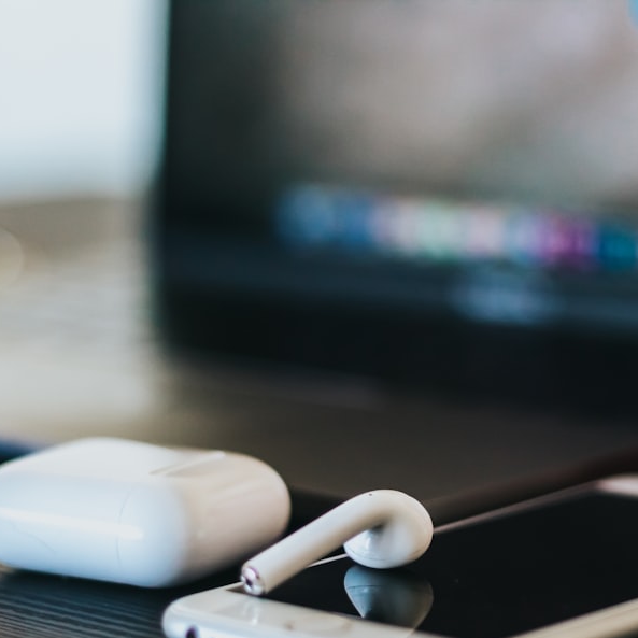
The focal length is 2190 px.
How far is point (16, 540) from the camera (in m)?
0.37
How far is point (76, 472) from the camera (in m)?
0.38
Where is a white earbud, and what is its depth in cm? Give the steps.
Location: (350, 527)
Edge pixels: (240, 572), (429, 514)
Size in pixels = √((429 - 240)² + (572 - 514)²) = 198 px
Real size ≈ 3.2 cm
Distance = focal length · real size / size in pixels = 2190 · 3.2 / 198 = 35.4 cm
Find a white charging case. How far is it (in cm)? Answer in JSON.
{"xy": [126, 512], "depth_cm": 36.3}
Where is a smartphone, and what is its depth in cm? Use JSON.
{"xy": [528, 589], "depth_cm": 35.2}
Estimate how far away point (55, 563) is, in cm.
37.3
